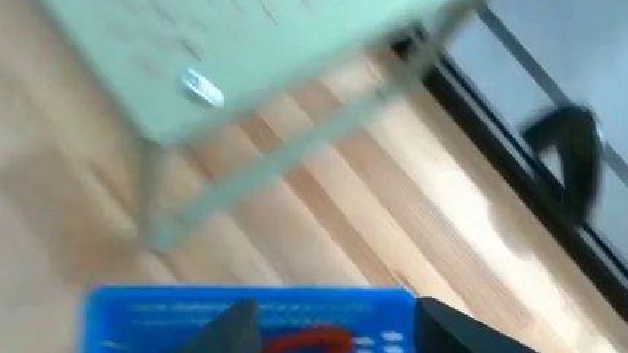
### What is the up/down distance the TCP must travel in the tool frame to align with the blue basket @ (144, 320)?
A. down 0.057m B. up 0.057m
A

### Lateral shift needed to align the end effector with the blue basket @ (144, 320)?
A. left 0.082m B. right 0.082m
A

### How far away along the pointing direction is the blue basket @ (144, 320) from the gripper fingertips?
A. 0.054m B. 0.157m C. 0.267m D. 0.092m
D

